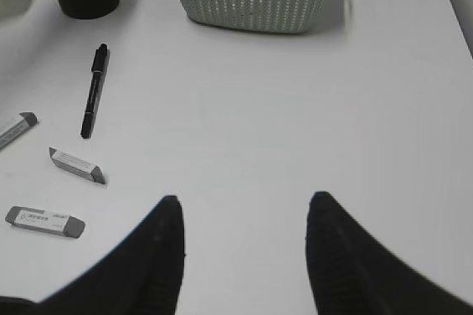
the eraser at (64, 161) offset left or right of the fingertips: Left by 166 millimeters
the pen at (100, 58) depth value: 474 millimeters
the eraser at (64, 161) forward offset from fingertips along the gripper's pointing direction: 246 millimeters
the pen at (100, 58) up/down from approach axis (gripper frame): Down by 36 millimeters
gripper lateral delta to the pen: Left by 162 millimeters
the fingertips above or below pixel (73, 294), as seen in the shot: Above
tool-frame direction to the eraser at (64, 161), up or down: Down
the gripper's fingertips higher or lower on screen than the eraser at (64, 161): Lower
